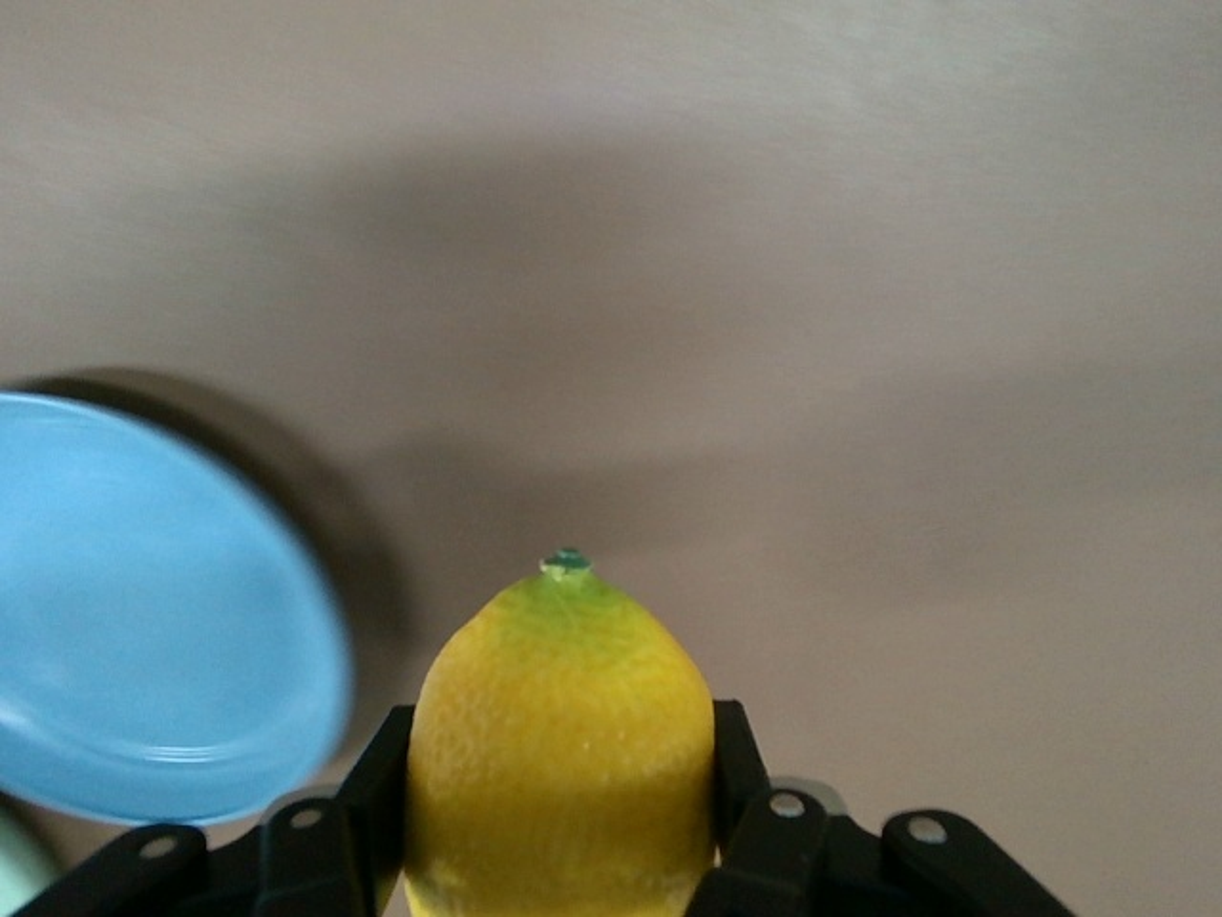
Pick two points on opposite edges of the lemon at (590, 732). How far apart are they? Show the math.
Actual span: about 5.2 cm
Edge pixels: (413, 732), (713, 732)
Span in the image = 713 - 413 = 300 px
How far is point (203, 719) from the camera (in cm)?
31.2
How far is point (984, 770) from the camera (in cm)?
30.2
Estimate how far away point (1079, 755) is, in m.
0.29
